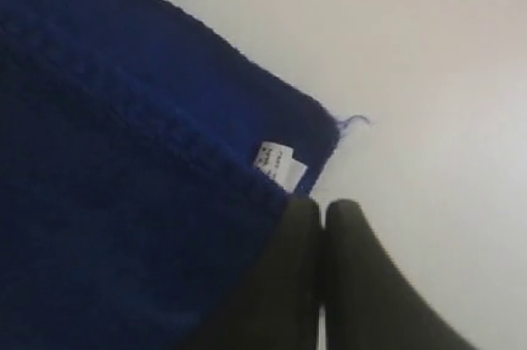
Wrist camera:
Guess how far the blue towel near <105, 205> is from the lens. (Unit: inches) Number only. 8.4
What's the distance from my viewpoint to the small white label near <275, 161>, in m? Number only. 0.234
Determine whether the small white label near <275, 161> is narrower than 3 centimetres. yes
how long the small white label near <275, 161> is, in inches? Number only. 0.8
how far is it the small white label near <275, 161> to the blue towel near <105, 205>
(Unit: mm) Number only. 64
